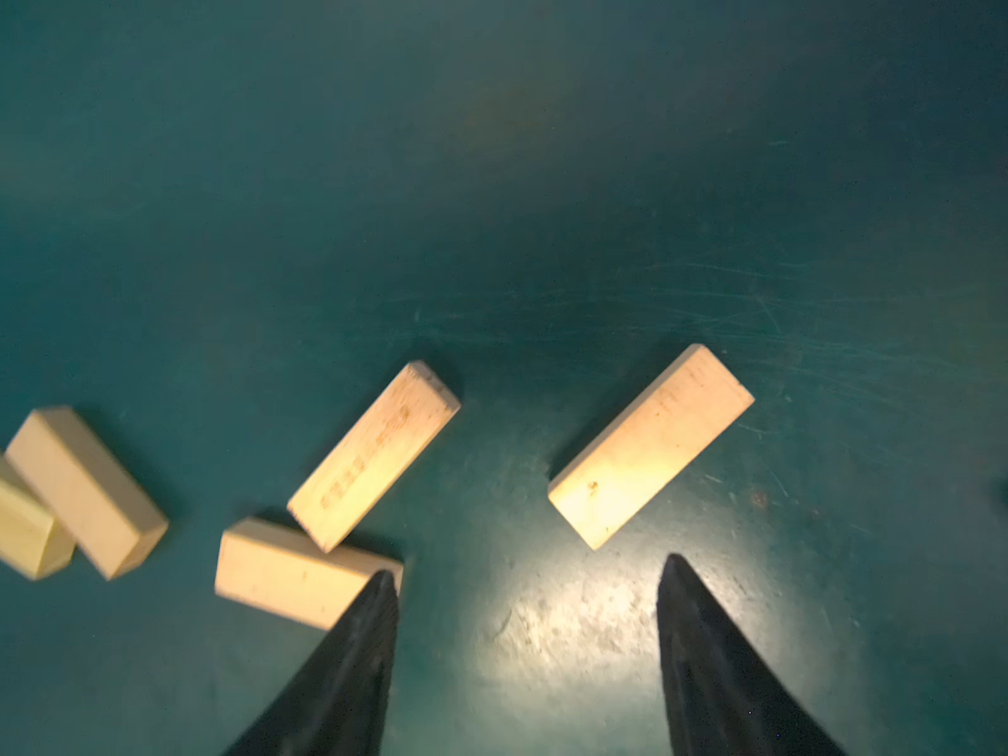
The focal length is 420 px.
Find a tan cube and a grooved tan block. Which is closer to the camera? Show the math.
Tan cube: at (275, 573), depth ≈ 17.1 cm
Grooved tan block: at (695, 400), depth ≈ 14.6 cm
Compare the depths: 14.6 < 17.1
Closer to the camera: grooved tan block
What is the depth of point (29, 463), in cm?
18.9
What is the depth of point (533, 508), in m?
0.169
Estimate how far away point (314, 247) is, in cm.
18.3
